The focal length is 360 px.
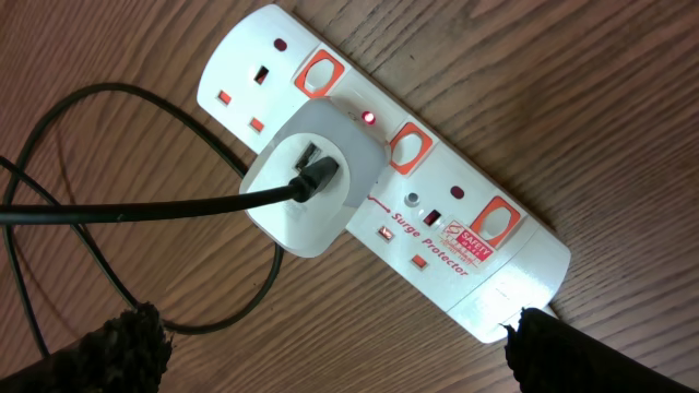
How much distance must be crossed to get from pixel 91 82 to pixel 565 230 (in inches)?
11.89

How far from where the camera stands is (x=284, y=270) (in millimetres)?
235

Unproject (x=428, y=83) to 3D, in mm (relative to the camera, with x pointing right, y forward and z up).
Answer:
(42, 180, 57)

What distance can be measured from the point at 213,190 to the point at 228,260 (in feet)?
0.165

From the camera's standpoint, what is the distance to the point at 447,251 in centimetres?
17.4

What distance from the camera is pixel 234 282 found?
0.249m

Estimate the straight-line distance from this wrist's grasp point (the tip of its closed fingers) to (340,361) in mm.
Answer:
171

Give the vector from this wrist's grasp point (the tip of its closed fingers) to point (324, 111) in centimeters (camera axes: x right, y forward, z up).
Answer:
(-0.8, 4.7, 6.8)

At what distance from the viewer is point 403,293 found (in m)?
0.217

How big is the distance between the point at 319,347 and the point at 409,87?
0.181 metres

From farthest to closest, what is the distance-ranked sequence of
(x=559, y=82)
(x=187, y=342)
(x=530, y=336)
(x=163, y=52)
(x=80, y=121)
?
(x=187, y=342), (x=80, y=121), (x=163, y=52), (x=559, y=82), (x=530, y=336)

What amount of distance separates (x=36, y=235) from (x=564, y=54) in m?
0.389

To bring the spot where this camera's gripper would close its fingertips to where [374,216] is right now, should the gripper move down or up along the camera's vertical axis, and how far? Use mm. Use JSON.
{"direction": "up", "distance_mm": 24}

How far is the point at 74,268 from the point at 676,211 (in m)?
0.403

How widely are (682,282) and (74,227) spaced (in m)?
0.391

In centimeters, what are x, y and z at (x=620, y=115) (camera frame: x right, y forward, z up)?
(12.7, 16.2, 3.7)

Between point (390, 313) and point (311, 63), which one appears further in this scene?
point (390, 313)

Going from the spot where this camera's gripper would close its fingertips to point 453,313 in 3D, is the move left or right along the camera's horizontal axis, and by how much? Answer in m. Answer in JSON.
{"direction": "right", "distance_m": 0.056}

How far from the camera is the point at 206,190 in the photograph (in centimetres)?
23.3

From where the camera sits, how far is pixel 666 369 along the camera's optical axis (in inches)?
7.42

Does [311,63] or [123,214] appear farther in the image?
[311,63]

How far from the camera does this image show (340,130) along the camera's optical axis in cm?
13.9

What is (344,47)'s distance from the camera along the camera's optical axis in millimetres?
185

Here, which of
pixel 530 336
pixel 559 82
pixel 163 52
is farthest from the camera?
pixel 163 52

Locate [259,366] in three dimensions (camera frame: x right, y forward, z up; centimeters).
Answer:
(-6.6, 26.6, -12.9)

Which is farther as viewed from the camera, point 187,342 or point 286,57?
point 187,342

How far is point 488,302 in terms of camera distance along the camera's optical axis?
17.5cm
